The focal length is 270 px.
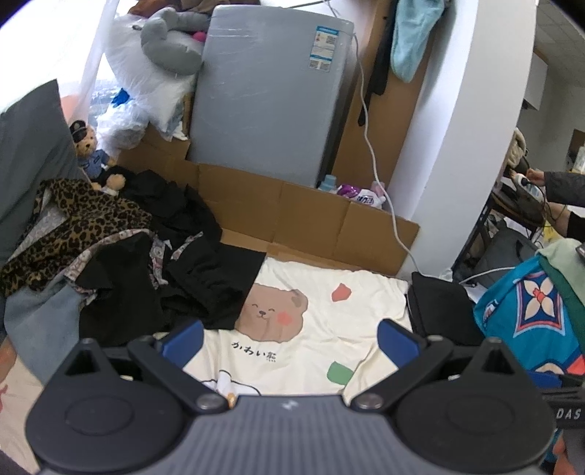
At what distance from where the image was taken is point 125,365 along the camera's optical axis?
0.079 meters

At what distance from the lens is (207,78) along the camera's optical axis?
0.709m

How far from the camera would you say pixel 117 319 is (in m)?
0.460

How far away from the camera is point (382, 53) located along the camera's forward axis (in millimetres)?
745

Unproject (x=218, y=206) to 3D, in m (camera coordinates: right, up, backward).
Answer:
(-0.251, 0.175, -0.911)

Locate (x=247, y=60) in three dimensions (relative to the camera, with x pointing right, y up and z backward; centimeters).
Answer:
(-13.2, 60.3, -66.1)

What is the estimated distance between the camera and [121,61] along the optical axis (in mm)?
583

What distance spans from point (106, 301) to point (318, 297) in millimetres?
529

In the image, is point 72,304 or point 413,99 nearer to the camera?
point 72,304

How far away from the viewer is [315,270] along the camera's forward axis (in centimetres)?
82.8

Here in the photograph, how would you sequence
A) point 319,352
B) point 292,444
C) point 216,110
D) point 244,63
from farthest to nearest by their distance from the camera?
point 216,110, point 244,63, point 319,352, point 292,444

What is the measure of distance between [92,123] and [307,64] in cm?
73.7

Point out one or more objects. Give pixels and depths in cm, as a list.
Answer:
- teddy bear (89, 149): 63.2 cm
- grey appliance (270, 95): 72.4 cm
- cream bear-print sheet (314, 339): 60.9 cm

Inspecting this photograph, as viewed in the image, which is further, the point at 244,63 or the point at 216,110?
the point at 216,110

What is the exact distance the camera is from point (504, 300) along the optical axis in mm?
579

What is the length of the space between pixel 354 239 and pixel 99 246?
732 millimetres

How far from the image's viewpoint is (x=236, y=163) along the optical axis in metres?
0.857

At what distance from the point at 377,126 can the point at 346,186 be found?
1.112 feet
